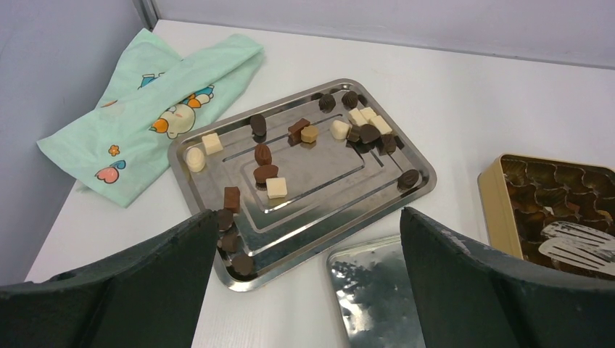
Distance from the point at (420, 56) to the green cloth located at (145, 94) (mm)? around 517 mm
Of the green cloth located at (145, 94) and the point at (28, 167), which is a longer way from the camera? the green cloth located at (145, 94)
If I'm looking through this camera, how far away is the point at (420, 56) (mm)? around 637 mm
